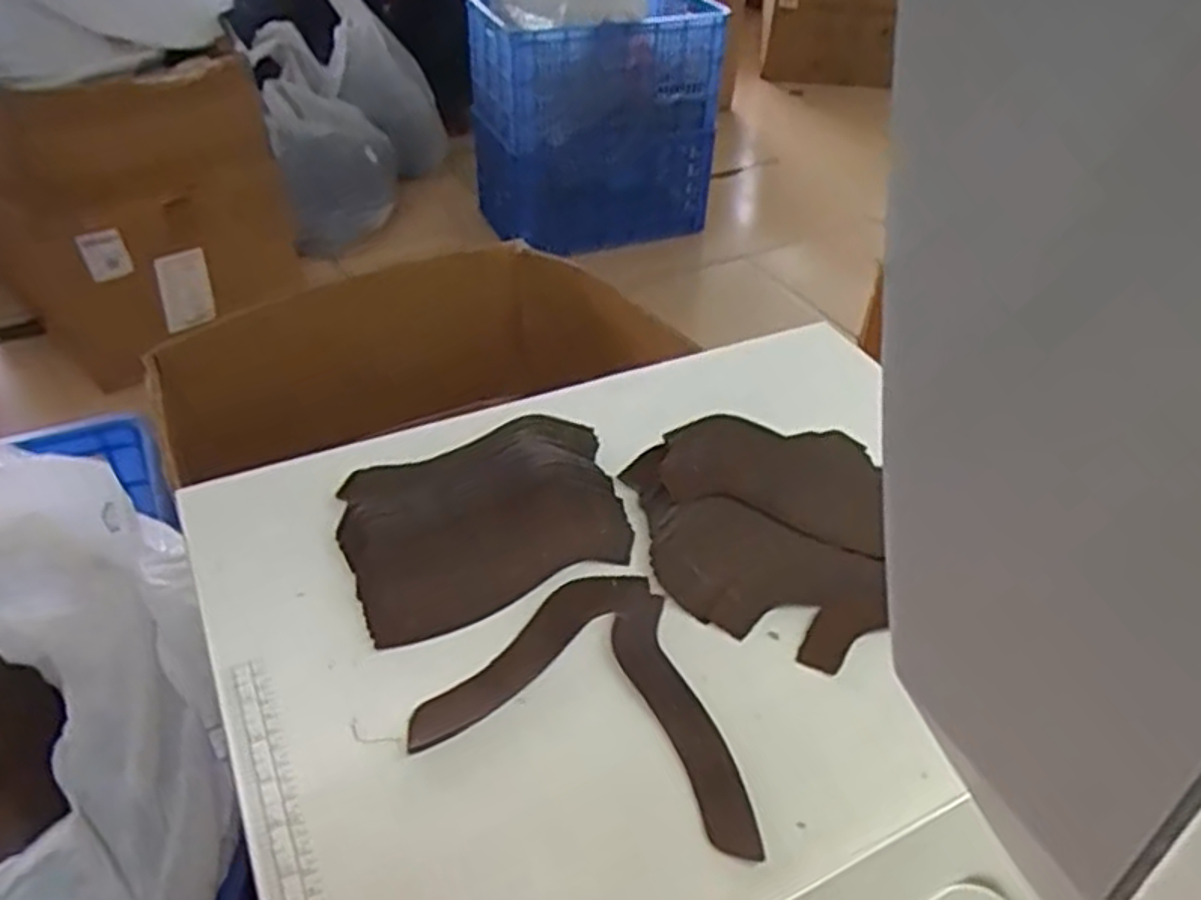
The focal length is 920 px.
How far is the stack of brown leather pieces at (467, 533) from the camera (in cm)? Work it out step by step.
Edge pixels: (350, 571), (611, 479)
Physical size: about 17.6 cm
Size in pixels = sqrt((611 - 350)^2 + (571 - 479)^2) = 277 px
Depth = focal length * physical size / size in pixels = 920 * 17.6 / 277 = 58.5 cm
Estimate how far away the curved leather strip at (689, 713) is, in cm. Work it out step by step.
Edge pixels: (636, 600), (752, 862)
Physical size: about 15.2 cm
Size in pixels = sqrt((752 - 636)^2 + (862 - 600)^2) = 287 px
Depth = focal length * physical size / size in pixels = 920 * 15.2 / 287 = 48.7 cm
